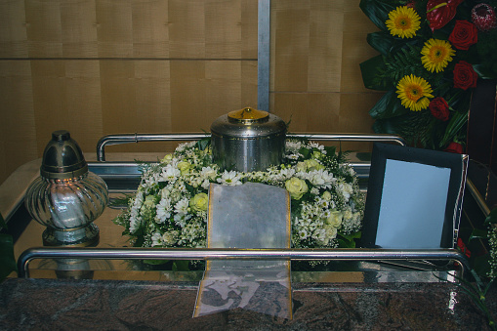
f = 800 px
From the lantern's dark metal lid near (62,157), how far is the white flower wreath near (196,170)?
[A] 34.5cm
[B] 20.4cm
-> [A] 34.5cm
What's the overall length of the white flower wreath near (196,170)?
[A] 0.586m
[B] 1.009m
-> [A] 0.586m
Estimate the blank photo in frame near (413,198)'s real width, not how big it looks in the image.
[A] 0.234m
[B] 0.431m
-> [A] 0.234m
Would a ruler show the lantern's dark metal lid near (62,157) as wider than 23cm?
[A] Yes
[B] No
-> [B] No
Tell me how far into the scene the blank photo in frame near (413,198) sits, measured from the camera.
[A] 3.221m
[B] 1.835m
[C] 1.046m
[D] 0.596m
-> [B] 1.835m
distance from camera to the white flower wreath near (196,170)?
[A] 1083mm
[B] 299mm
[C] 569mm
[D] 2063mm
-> [D] 2063mm
